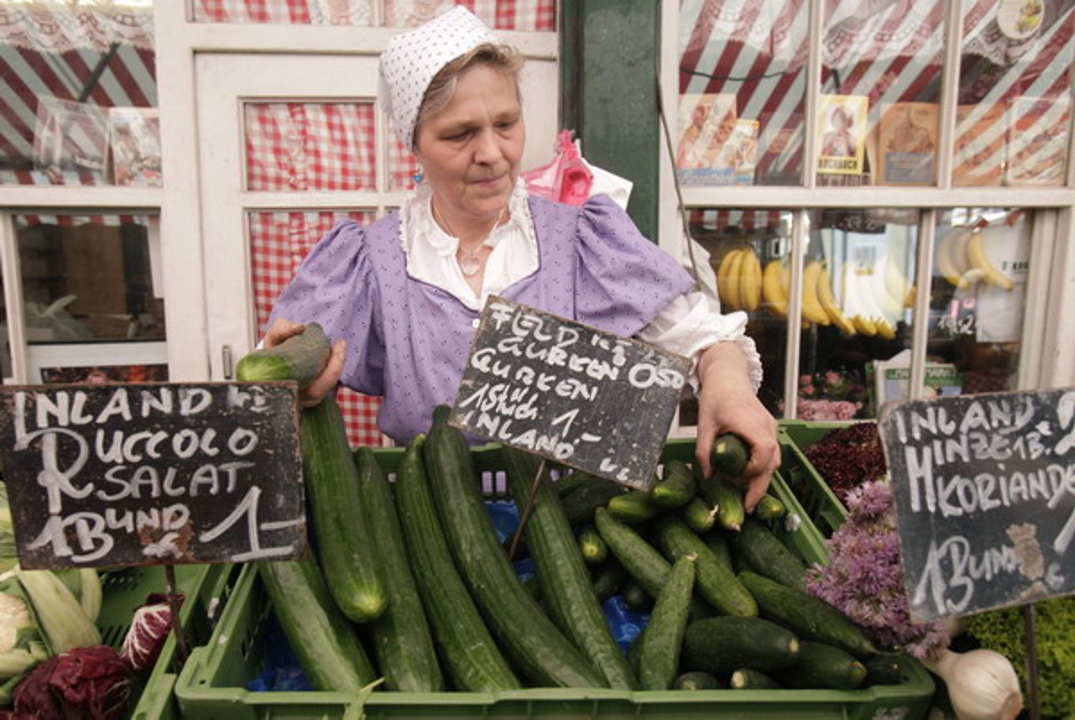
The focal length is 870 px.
camera to the yellow banana seen at (832, 303) distance pls
(Unit: feet) Return JSON.
Answer:
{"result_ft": 6}
what is distance of the woman's necklace to the camera
(Unit: feet) Return JSON.
Answer:
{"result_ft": 4}
How far apart, point to point, are the bunch of banana seen at (740, 280) and the cucumber seen at (497, 570), in feet? Return JSON.
Answer:
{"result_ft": 4}
